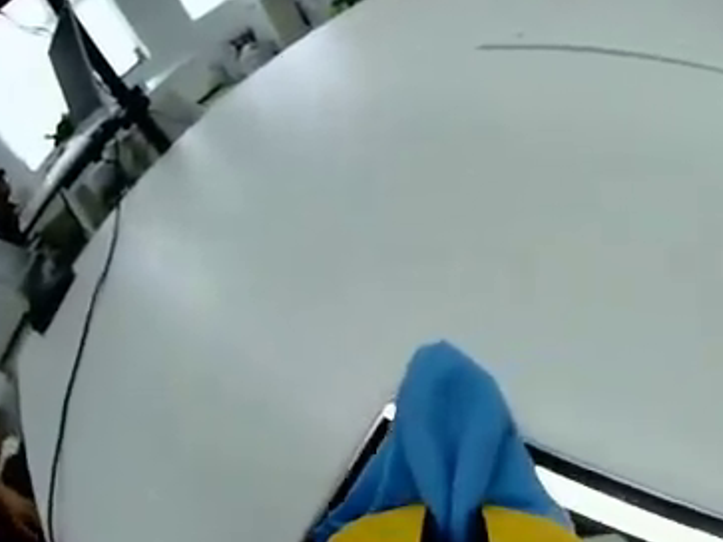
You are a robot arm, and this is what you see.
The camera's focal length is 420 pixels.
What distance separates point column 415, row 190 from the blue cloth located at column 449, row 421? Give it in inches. 6.2 inches
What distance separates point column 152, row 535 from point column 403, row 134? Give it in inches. 11.6 inches
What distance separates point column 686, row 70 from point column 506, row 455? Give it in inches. 12.0 inches
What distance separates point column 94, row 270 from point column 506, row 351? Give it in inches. 19.0 inches
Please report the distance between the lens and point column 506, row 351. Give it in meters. 0.152 meters
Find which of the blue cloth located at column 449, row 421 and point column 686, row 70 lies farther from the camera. point column 686, row 70
